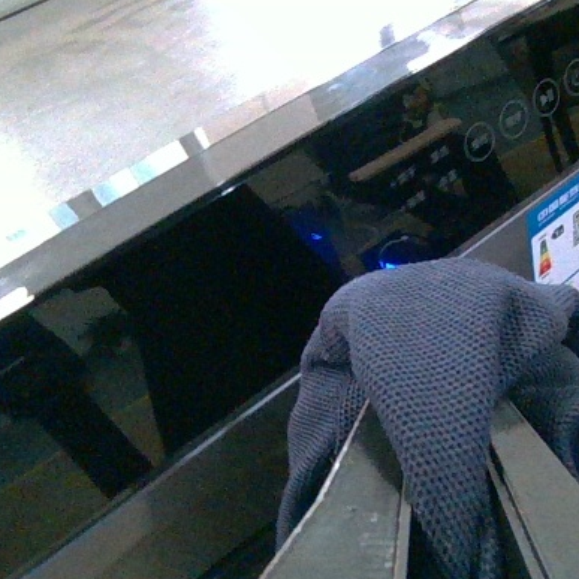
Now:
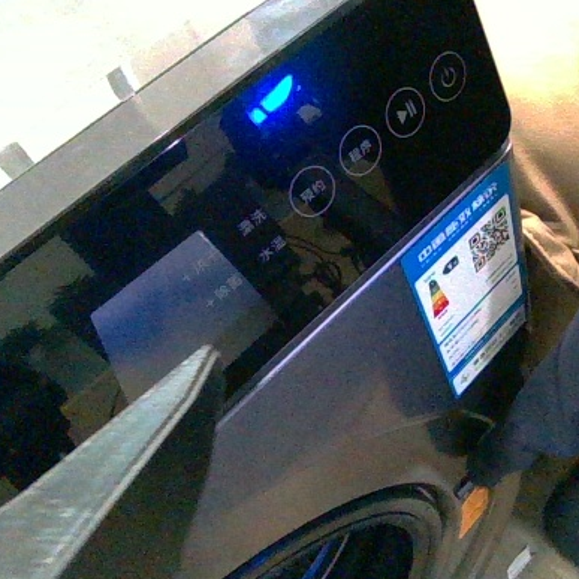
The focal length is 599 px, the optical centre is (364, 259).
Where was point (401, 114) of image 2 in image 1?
[543, 98]
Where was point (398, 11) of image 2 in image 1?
[550, 23]
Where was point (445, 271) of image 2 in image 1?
[553, 236]
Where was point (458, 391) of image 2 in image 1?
hidden
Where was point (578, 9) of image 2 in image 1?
out of view
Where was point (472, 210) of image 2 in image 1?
out of view
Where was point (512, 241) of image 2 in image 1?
out of view
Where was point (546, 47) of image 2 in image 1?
out of view
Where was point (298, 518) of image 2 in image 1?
hidden
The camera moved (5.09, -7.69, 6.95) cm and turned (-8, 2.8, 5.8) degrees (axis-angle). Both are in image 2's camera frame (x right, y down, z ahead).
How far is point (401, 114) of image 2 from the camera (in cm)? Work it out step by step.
Same point in image 1: (543, 98)
Lens distortion: small
Corrected for the turn = (543, 98) rotated by (8, -2.8, -5.8) degrees = (498, -10)
Parallax in y = -10 - 114 = -124 px
Pixels from centre = -10 - 259 = -269 px
Depth = (focal length * move down - pixels from centre * move ahead) / parallax = (599 * (-7.69) - (-269) * 6.95) / (-124) = (-4606.31 - (-1869.55)) / (-124) = -2736.76 / (-124) = 22.1 cm
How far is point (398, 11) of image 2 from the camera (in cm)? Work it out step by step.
Same point in image 1: (550, 23)
Lens distortion: small
Corrected for the turn = (550, 23) rotated by (8, -2.8, -5.8) degrees = (500, -94)
Parallax in y = -94 - 11 = -105 px
Pixels from centre = -94 - 259 = -353 px
Depth = (focal length * move down - pixels from centre * move ahead) / parallax = (599 * (-7.69) - (-353) * 6.95) / (-105) = (-4606.31 - (-2453.35)) / (-105) = -2152.96 / (-105) = 20.5 cm
